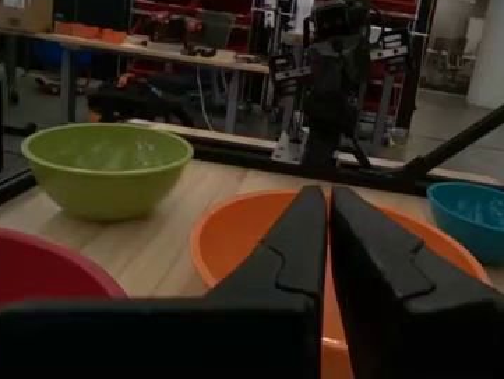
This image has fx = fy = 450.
If you stood in front of the camera looking at it, would the green bowl at x=98, y=182 be on your left? no
Which vertical rule-of-thirds line is the green bowl at x=98, y=182 nearer to: left or right? left
